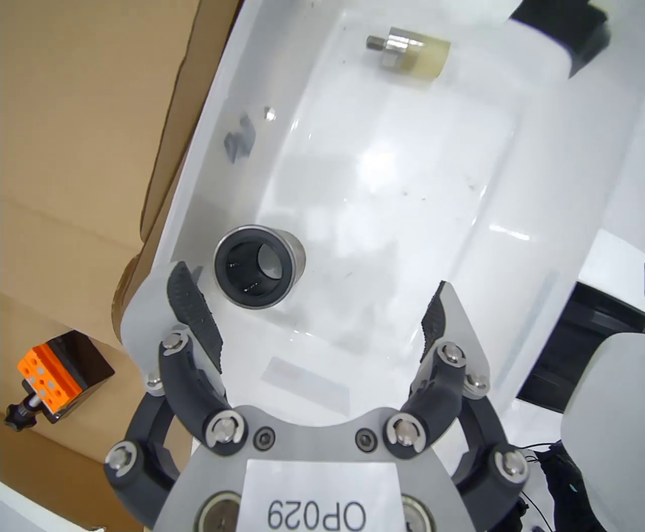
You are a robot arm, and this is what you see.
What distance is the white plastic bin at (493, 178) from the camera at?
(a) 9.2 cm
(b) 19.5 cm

b

